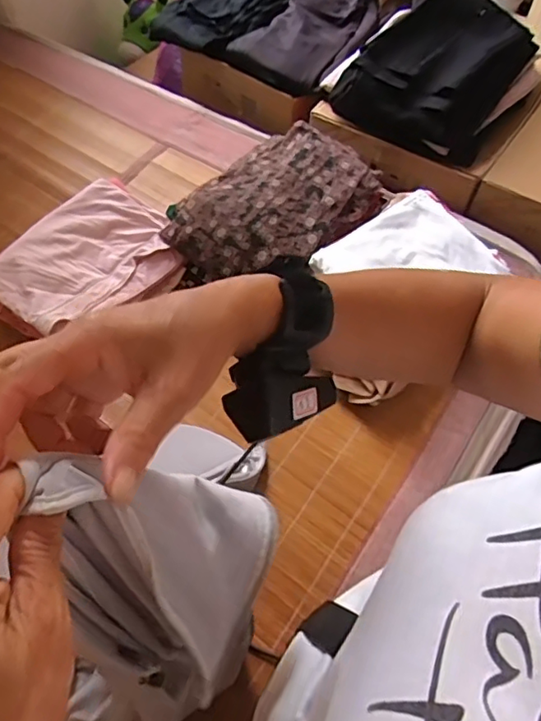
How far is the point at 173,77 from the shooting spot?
57.73 inches

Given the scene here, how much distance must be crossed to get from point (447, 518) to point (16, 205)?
3.152 feet

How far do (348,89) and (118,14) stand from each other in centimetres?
105.3

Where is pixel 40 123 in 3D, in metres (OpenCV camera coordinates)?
(-0.475, -0.490, 1.078)

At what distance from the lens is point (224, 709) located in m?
0.67

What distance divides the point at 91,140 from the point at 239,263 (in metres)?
0.50

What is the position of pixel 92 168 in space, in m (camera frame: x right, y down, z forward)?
(-0.341, -0.369, 1.022)

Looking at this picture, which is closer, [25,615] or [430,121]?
[25,615]

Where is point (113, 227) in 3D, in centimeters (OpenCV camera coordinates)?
(-25.4, -21.6, 87.7)

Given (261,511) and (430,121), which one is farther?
(430,121)

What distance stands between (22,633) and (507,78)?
112.7 centimetres

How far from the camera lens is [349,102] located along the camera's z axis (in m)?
0.95

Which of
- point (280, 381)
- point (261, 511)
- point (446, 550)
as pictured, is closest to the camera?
point (446, 550)

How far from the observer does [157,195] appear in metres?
1.01

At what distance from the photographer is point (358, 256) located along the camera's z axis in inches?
31.82

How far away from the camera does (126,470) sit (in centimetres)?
23.2

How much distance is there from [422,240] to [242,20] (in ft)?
2.15

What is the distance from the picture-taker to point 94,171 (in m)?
1.02

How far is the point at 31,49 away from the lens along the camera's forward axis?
1.17m

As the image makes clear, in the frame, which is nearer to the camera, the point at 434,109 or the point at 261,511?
the point at 261,511

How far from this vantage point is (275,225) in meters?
0.83

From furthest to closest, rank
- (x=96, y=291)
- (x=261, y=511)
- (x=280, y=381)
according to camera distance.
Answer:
1. (x=96, y=291)
2. (x=261, y=511)
3. (x=280, y=381)

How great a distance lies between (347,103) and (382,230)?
0.28 meters
